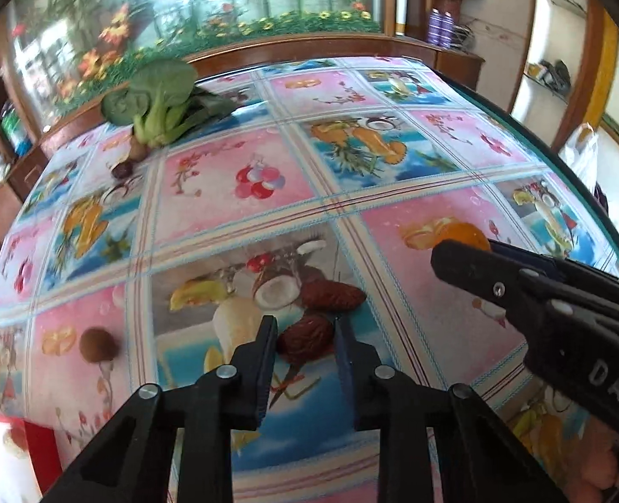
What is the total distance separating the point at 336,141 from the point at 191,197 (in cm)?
13.9

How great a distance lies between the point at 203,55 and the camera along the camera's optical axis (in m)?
0.762

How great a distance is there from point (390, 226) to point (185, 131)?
260 mm

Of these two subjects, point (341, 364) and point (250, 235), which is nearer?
point (341, 364)

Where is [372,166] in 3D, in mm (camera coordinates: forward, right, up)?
(203, 52, 70)

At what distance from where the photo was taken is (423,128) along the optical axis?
0.826 ft

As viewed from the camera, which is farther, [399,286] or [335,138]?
[335,138]

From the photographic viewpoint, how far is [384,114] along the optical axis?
0.269m

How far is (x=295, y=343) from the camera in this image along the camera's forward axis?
0.112 meters

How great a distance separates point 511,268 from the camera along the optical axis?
2.73 inches

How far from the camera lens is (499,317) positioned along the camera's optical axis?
0.408 ft

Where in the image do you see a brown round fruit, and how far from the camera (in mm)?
[95,345], 104 mm

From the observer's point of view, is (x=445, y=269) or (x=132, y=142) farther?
(x=132, y=142)

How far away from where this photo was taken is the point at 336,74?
0.341m

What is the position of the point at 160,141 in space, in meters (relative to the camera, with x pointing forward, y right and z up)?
(0.239, -0.167, 0.125)

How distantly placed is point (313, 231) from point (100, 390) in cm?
17.3

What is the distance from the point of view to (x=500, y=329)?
120 millimetres

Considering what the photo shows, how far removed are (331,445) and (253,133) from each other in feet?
0.879
